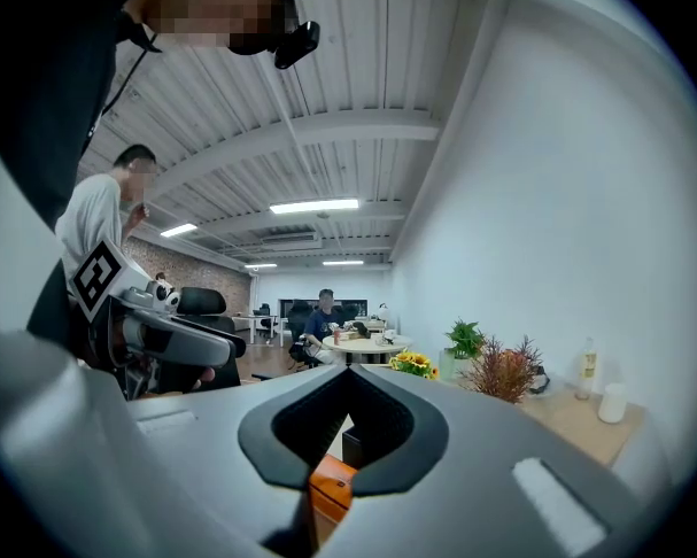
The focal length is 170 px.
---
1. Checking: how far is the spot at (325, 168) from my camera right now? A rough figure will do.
Around 234 centimetres.
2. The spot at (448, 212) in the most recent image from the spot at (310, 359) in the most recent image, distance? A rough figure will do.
Around 251 centimetres.
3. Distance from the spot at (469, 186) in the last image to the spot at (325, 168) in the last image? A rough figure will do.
Around 201 centimetres.
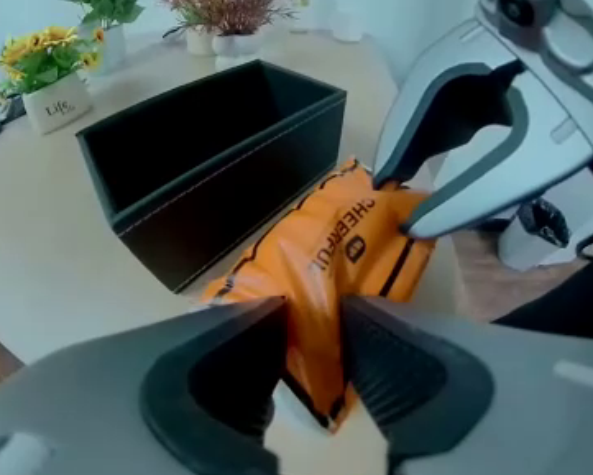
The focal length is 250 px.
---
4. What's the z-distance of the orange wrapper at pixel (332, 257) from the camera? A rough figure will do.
Around 12 centimetres.
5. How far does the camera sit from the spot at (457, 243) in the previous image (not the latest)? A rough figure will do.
Around 151 centimetres.
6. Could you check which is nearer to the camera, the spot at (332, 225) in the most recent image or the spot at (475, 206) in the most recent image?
The spot at (475, 206) in the most recent image.
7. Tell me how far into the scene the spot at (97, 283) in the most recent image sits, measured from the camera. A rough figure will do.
Around 20 centimetres.
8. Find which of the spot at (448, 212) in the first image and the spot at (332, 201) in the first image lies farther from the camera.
The spot at (332, 201) in the first image.
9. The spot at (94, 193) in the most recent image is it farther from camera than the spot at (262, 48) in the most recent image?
No.
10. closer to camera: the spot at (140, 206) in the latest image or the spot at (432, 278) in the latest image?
The spot at (140, 206) in the latest image.
